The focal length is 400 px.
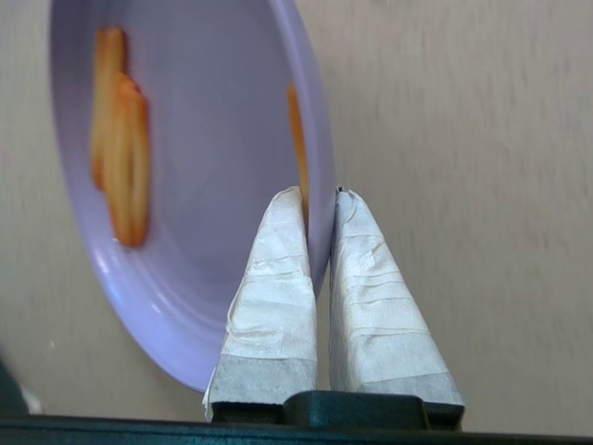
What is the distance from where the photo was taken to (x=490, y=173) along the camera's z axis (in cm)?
19.6

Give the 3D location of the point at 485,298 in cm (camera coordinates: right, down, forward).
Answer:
(10.0, 4.0, 21.5)

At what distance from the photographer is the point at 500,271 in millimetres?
209

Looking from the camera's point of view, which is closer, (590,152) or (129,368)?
(590,152)

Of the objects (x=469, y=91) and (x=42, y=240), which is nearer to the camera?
(x=469, y=91)

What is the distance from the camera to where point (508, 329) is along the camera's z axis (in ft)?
0.713

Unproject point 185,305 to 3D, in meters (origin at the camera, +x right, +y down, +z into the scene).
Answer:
(-0.059, 0.044, 0.208)

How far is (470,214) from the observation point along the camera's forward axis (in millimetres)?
203

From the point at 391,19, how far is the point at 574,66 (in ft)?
0.266

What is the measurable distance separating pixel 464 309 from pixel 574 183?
81 mm

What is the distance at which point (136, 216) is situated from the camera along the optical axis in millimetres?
210

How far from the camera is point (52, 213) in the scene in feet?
0.847

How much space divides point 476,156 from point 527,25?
0.190 feet

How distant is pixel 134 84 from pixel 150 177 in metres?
0.047

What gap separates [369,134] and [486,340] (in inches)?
5.12

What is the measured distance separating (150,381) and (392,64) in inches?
10.48

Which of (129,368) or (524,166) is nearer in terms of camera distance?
(524,166)

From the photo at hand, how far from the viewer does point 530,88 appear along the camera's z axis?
0.182 meters

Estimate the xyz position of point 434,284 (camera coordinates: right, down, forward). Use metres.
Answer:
(0.074, 0.034, 0.218)

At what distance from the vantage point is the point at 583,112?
0.181 metres

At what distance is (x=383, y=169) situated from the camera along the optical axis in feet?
0.673
